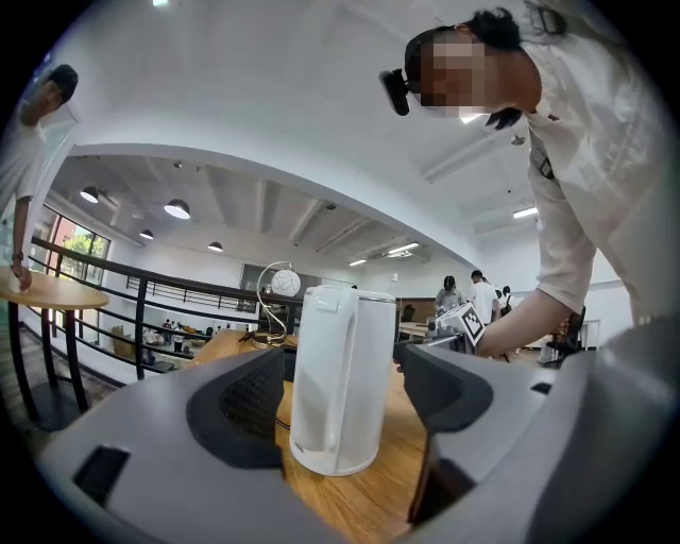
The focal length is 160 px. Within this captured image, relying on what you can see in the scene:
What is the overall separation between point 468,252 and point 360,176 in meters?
3.15

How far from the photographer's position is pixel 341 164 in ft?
5.77

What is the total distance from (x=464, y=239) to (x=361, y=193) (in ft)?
9.95

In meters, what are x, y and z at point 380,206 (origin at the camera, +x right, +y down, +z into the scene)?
(0.495, -0.822, 1.942)

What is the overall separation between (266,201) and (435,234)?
4436 mm

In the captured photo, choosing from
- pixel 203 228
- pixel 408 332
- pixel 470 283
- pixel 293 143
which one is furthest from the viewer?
pixel 203 228

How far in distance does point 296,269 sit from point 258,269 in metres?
1.58

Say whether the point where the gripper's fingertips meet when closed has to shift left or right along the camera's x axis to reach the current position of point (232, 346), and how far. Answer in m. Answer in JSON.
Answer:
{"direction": "left", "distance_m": 0.449}

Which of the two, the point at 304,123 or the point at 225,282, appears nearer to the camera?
the point at 304,123

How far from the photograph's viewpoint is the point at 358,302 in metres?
0.16

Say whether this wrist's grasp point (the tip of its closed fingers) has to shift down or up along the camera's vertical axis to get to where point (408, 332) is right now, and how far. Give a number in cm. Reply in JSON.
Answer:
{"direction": "down", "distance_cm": 75.0}

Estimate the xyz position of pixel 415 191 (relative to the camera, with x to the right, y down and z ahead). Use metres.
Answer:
(1.270, -1.363, 2.460)

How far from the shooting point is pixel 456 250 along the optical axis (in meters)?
2.87

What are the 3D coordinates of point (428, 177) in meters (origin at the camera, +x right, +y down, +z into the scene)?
(1.664, -1.790, 2.618)

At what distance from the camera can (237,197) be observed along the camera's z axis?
3984 millimetres

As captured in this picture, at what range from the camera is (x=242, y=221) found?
5319 mm

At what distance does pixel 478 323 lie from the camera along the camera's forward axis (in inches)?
9.81

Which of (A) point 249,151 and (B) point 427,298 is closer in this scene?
(A) point 249,151

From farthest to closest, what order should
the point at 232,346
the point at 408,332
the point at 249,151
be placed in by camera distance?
the point at 408,332 → the point at 249,151 → the point at 232,346

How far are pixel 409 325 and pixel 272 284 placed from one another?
2.15m

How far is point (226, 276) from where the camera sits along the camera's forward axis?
5404 mm

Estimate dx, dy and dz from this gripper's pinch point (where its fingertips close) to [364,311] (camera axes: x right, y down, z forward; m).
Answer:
(0.017, -0.009, 0.058)

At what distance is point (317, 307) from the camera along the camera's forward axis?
0.404 feet

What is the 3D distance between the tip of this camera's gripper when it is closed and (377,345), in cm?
7.5

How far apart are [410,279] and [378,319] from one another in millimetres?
5970

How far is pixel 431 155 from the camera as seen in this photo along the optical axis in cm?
226.8

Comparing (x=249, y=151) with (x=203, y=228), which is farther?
(x=203, y=228)
